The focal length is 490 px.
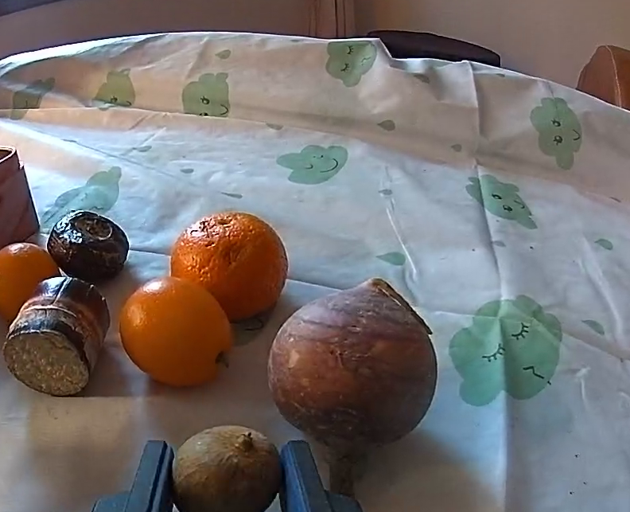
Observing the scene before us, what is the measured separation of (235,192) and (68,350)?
0.523ft

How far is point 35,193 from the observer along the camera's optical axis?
0.276m

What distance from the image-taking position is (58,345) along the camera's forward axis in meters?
0.137

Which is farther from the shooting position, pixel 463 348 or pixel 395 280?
pixel 395 280

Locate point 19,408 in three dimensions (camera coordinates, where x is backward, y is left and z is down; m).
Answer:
(-0.141, 0.102, 0.051)

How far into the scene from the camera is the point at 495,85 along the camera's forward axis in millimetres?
367

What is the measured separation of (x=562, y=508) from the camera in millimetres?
128

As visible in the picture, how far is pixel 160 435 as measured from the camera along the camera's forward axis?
141 millimetres

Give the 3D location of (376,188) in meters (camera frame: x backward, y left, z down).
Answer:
(-0.292, -0.038, -0.041)

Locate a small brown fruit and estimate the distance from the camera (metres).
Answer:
[227, 478], 0.096 metres

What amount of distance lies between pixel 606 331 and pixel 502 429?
94 mm

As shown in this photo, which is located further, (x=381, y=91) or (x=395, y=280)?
(x=381, y=91)

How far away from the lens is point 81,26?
1238 millimetres

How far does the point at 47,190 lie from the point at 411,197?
0.227m

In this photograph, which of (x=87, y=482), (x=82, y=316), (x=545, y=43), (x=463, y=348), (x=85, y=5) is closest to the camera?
(x=87, y=482)

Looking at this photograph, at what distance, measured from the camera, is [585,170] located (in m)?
0.336

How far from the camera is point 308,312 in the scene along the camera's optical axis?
13.6cm

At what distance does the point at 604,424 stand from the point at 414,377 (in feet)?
0.318

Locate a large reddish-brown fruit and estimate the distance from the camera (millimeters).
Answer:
(351, 373), 121 millimeters
